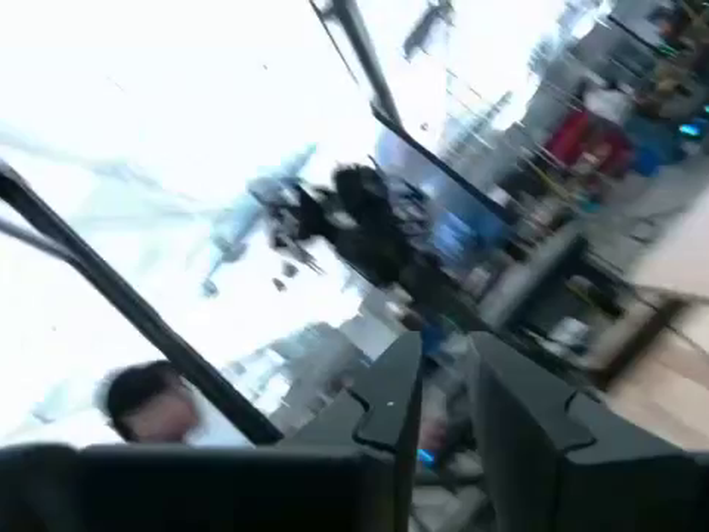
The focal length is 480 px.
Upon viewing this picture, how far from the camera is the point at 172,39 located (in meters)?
2.891

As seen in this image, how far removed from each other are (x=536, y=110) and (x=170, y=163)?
4.027 metres

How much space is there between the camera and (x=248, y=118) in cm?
384.6

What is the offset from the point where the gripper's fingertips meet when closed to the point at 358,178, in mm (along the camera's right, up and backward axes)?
(-15, 121, -453)

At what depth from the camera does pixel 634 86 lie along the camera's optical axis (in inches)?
192.20

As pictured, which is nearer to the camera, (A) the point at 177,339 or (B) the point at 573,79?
(A) the point at 177,339

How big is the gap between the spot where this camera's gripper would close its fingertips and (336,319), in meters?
5.328

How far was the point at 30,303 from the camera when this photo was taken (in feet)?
11.318

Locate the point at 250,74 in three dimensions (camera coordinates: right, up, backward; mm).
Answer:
(-735, 1368, -3515)

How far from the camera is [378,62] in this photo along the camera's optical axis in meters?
2.999

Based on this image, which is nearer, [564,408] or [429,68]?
[564,408]

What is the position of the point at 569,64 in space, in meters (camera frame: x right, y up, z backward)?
(2.403, 2.257, -5.158)

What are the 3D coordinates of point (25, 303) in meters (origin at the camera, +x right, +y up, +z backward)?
(-2.191, -0.253, -3.418)

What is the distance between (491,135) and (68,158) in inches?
164.97

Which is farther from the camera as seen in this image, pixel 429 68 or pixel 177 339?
pixel 429 68

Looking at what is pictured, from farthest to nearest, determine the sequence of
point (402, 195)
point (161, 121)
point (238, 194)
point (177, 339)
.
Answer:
point (238, 194) → point (161, 121) → point (177, 339) → point (402, 195)

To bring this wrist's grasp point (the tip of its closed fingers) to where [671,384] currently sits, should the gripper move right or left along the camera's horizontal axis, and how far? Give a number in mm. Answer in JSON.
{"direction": "right", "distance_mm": 367}

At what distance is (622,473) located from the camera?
44mm

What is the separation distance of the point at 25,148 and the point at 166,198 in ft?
3.811

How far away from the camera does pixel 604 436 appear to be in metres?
0.057

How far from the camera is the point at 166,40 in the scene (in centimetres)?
286.9

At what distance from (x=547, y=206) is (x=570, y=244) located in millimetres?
4854

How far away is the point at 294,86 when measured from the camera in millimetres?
3905

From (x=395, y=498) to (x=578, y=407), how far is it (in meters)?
0.029

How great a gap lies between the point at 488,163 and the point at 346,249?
546.0 cm

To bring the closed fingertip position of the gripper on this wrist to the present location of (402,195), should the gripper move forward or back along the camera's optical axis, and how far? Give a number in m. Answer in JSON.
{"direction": "forward", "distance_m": 0.425}

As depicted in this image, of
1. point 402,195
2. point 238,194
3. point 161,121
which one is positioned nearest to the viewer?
point 402,195
